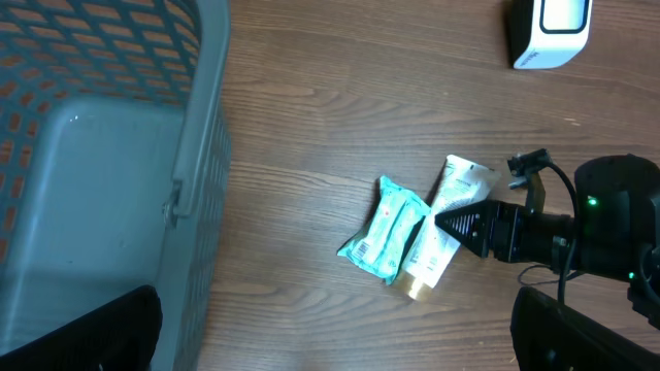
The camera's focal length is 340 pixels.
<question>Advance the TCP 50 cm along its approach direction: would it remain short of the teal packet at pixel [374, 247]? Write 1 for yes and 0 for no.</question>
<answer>0</answer>
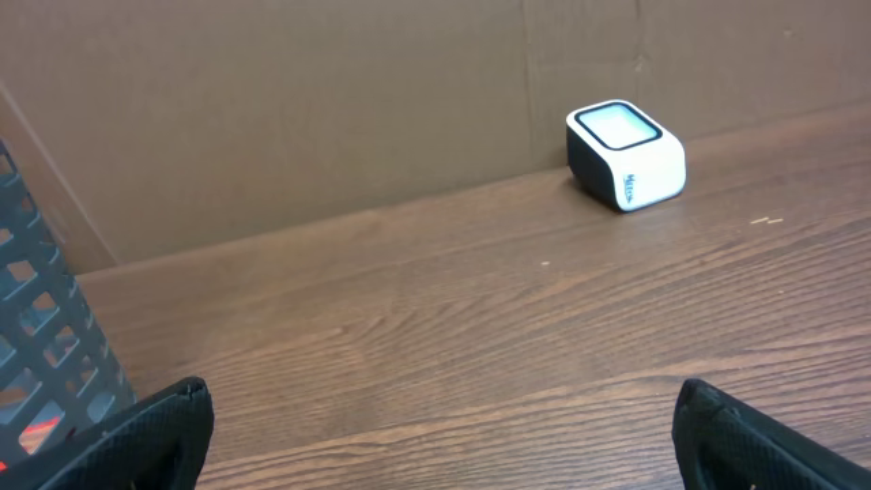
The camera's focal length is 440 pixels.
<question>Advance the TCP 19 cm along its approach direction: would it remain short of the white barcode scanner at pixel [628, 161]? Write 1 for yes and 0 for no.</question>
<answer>1</answer>
